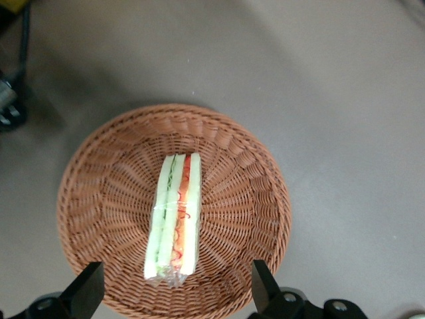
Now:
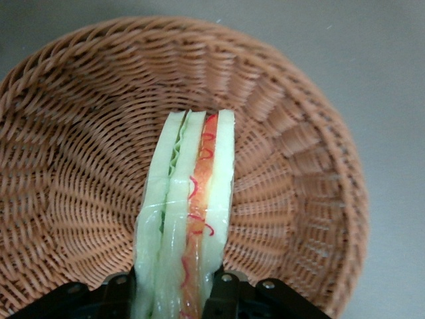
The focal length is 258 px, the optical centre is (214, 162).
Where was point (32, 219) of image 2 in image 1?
[94, 224]
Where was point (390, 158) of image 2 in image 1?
[310, 161]
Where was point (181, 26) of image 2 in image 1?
[172, 109]
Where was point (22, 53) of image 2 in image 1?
[78, 125]
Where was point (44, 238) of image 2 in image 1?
[102, 235]
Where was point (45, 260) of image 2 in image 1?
[104, 249]
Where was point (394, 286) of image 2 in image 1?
[326, 241]
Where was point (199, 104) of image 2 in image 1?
[187, 143]
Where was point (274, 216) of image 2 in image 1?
[241, 205]
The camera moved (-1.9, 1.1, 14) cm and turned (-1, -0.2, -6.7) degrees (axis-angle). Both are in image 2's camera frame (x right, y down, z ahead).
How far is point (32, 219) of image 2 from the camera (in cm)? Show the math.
Same point in image 1: (94, 224)
Lens distortion: small
Without the rotation = (94, 224) rotated by (1, 0.2, 6.7) degrees = (89, 205)
Parallax in x = 89 - 32 = 57 px
Pixels from centre = 89 - 214 = -125 px
Depth = (focal length * move right - pixels from centre * move ahead) / parallax = (258 * (-1.9) - (-125) * 14) / 57 = (-490.2 - (-1750)) / 57 = 1259.8 / 57 = 22.1 cm
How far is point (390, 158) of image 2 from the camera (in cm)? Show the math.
Same point in image 1: (310, 161)
Lens distortion: small
Without the rotation = (310, 161) rotated by (1, 0.2, 6.7) degrees = (311, 168)
Parallax in x = 311 - 390 = -79 px
Pixels from centre = 311 - 214 = 97 px
Depth = (focal length * move right - pixels from centre * move ahead) / parallax = (258 * (-1.9) - 97 * 14) / (-79) = (-490.2 - 1358) / (-79) = -1848.2 / (-79) = 23.4 cm
